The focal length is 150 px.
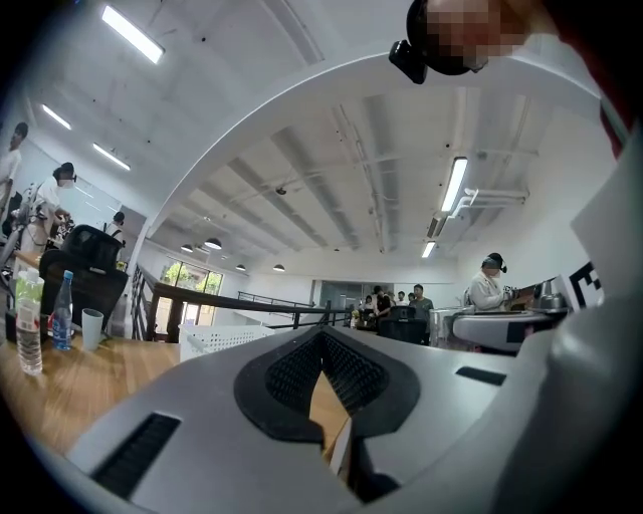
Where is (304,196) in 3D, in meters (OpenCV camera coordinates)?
(-0.393, -1.558, 3.782)

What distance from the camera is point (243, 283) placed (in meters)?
6.621

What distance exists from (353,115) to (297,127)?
924mm

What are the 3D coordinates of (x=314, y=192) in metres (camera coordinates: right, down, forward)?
(-0.115, -1.452, 3.292)

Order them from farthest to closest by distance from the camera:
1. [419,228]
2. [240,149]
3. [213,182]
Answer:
[419,228], [213,182], [240,149]

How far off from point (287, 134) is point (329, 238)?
13.947 feet

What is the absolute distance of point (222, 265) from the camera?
597.7 centimetres

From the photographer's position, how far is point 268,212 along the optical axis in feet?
15.142

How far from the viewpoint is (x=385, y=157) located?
2001 millimetres

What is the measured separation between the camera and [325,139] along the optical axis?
214.2 centimetres

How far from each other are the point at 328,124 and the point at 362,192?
1.648 m

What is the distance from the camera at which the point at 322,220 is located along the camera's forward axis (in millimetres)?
4798

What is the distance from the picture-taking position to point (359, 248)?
6.088m

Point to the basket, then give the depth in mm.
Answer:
(215,338), 396 mm

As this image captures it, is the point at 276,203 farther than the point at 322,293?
No

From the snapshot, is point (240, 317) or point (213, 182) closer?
point (213, 182)

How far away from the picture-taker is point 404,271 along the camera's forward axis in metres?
5.190

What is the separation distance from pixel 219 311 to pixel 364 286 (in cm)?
631.1
